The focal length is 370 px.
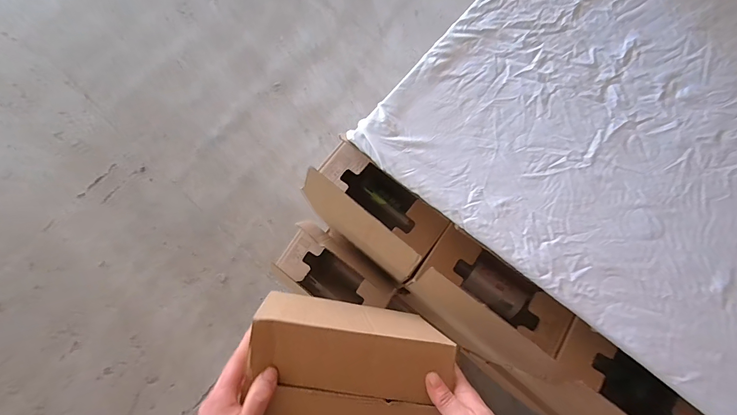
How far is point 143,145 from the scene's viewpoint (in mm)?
1366

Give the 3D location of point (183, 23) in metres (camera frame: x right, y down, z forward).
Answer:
(-0.738, -0.733, 1.474)

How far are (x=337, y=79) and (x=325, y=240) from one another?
0.909 metres

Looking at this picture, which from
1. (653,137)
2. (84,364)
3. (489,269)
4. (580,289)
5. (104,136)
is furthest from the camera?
(104,136)

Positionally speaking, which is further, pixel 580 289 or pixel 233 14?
pixel 233 14

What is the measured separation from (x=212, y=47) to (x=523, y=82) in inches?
50.80

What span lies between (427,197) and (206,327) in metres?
0.960

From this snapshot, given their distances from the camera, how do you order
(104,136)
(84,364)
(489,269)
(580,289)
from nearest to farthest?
(580,289)
(489,269)
(84,364)
(104,136)

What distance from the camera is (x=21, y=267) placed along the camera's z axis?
1244 millimetres

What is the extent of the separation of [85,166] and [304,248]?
3.582ft

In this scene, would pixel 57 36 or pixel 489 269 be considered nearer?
pixel 489 269

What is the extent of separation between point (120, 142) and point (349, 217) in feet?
3.939

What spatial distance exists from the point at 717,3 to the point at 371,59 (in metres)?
1.028

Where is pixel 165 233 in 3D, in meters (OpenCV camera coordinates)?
(-0.698, 0.090, 1.274)

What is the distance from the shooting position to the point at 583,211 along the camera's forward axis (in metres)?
0.529

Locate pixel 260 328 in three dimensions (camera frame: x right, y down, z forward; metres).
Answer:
(-0.111, 0.124, 0.379)

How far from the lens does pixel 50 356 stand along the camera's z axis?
1.177 metres

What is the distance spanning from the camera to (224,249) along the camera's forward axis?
125.7 cm

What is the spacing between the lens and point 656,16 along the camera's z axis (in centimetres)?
63.1

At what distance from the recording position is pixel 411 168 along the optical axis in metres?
0.542

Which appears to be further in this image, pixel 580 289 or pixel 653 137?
pixel 653 137

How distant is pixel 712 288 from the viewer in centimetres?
49.2

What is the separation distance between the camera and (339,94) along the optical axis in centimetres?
139.7
